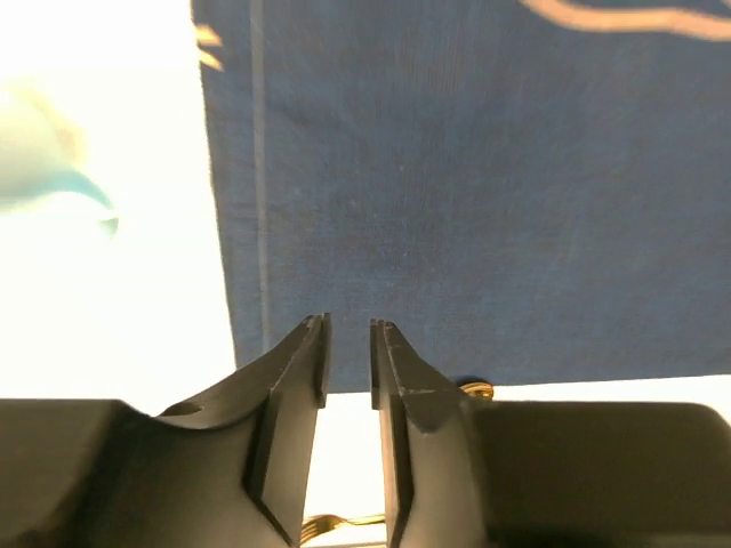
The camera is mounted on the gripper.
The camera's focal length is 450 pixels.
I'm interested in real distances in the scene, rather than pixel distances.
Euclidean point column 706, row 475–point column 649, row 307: 35cm
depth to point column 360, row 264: 28cm
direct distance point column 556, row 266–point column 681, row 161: 10cm
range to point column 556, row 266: 30cm
